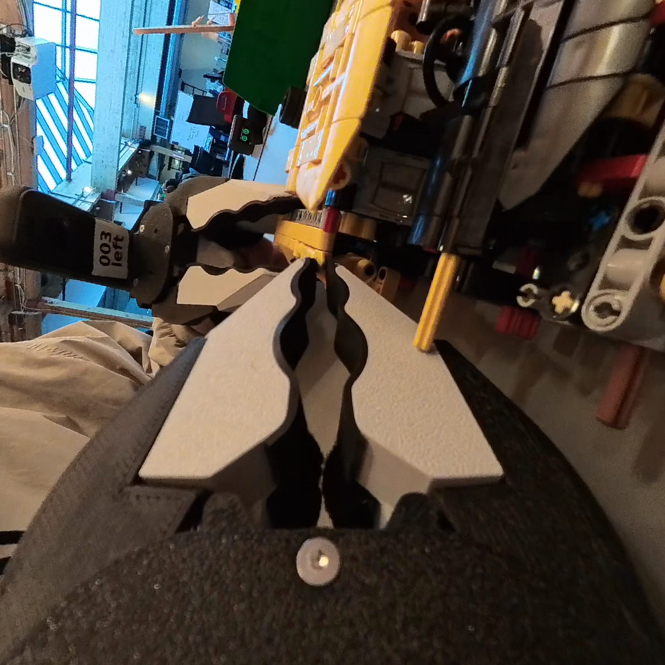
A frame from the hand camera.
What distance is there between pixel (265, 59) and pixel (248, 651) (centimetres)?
Estimated: 55.4cm.

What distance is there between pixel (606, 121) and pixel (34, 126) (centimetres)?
Estimated: 623.9cm.

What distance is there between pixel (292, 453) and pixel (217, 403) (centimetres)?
Estimated: 1.9cm.

